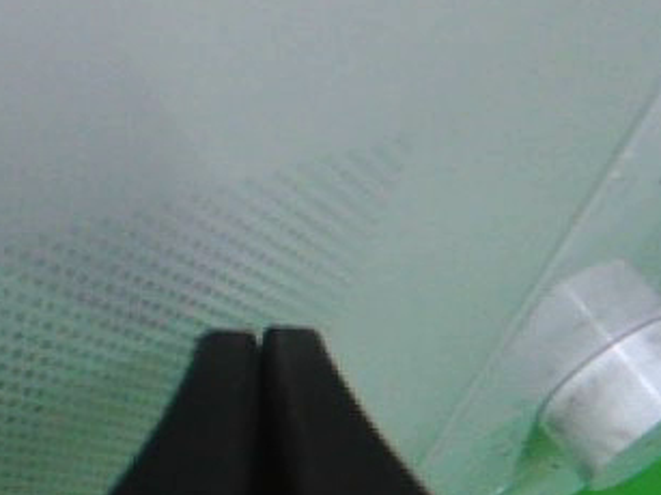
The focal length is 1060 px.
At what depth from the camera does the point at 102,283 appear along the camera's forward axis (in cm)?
11.5

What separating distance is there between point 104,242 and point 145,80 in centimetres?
2.1

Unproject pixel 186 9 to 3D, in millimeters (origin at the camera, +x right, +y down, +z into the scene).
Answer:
(-13, -21, 93)

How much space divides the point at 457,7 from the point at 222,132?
30mm

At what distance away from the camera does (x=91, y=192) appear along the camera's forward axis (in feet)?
0.339

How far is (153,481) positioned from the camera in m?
0.087

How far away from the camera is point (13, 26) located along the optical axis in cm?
8.4

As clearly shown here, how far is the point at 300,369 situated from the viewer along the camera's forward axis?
10.7 centimetres

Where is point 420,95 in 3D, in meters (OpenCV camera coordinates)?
(0.011, -0.018, 0.124)

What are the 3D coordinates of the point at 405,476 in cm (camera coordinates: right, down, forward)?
(0.6, 1.8, 9.0)

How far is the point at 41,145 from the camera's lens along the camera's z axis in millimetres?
95

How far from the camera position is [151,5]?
9.0 cm

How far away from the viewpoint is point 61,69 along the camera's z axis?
0.090 m

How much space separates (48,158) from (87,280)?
0.067 ft

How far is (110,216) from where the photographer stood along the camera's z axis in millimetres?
108
